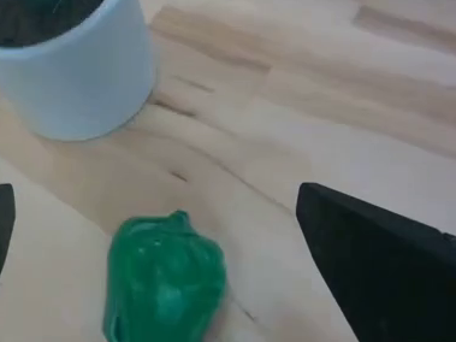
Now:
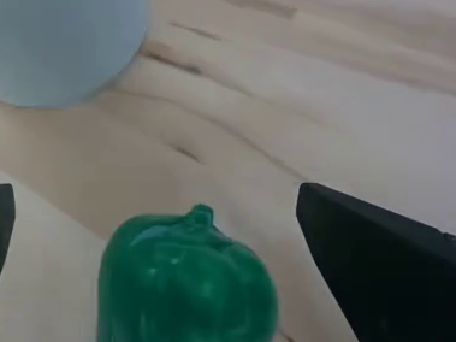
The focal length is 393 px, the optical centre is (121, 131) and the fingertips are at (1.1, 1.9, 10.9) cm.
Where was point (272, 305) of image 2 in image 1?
[221, 277]
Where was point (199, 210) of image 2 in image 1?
[177, 213]
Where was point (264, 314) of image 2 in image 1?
[213, 281]
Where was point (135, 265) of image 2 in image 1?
[130, 248]
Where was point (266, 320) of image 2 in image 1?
[215, 286]
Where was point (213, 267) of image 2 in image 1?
[180, 248]
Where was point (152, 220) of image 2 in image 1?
[143, 219]
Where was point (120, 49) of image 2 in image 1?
[133, 99]
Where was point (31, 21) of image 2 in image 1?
[67, 81]
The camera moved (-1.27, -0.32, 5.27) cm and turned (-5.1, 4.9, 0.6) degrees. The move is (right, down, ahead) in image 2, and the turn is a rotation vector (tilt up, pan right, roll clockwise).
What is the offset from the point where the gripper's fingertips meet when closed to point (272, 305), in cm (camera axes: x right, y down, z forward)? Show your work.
Match in image 1: (221, 277)
Lens distortion: small
With the camera's turn undone = (221, 277) rotated by (5.1, -4.9, -0.6) degrees = (185, 235)
Shift in x = 185 − 272 = -87 px
Pixels from centre = 185 − 121 = 64 px
Depth = (focal length × move right − pixels from centre × move ahead) ÷ shift = (393 × (-1.27) − 64 × 5.27) ÷ (-87) = (-499.11 − 337.28) ÷ (-87) = -836.39 ÷ (-87) = 9.6 cm
Right of the camera = (x − centre x) × depth ÷ focal length = (272 − 121) × 9.6 ÷ 393 = 3.7 cm
Down from the camera = (y − centre y) × depth ÷ focal length = (305 − 131) × 9.6 ÷ 393 = 4.3 cm
Offset = (right, down, depth) − fingertips = (3.7, 4.3, 9.6) − (1.1, 1.9, 10.9) = (2.6, 2.4, -1.3) cm
Is that point where the fingertips would close? no
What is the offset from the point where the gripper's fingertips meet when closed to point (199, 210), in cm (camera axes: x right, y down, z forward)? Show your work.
Match in image 1: (177, 213)
Lens distortion: small
With the camera's turn undone = (177, 213) rotated by (5.1, -4.9, -0.6) degrees = (143, 176)
Shift in x = 143 − 199 = -56 px
Pixels from centre = 143 − 121 = 22 px
Depth = (focal length × move right − pixels from centre × move ahead) ÷ shift = (393 × (-1.27) − 22 × 5.27) ÷ (-56) = (-499.11 − 115.94) ÷ (-56) = -615.05 ÷ (-56) = 11.0 cm
Right of the camera = (x − centre x) × depth ÷ focal length = (199 − 121) × 11.0 ÷ 393 = 2.2 cm
Down from the camera = (y − centre y) × depth ÷ focal length = (210 − 131) × 11.0 ÷ 393 = 2.2 cm
Offset = (right, down, depth) − fingertips = (2.2, 2.2, 11.0) − (1.1, 1.9, 10.9) = (1.1, 0.3, 0.1) cm
Is that point where the fingertips would close? yes
